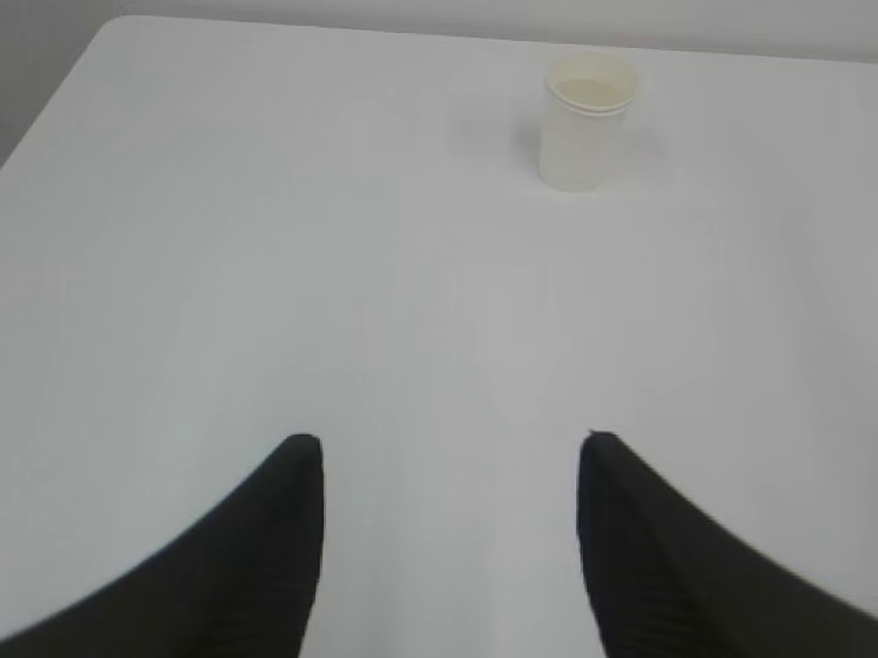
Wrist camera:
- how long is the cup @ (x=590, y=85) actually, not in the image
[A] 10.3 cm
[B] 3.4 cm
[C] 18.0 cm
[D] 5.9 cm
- [A]
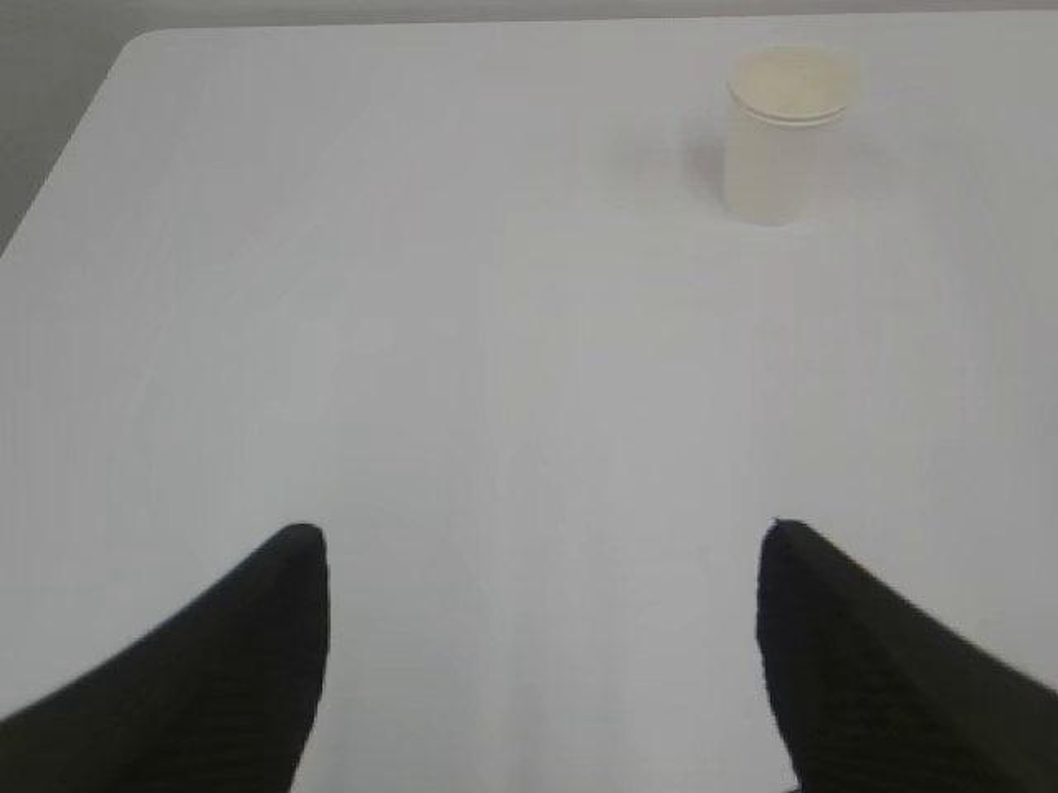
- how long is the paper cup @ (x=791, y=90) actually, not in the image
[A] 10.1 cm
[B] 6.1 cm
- [A]
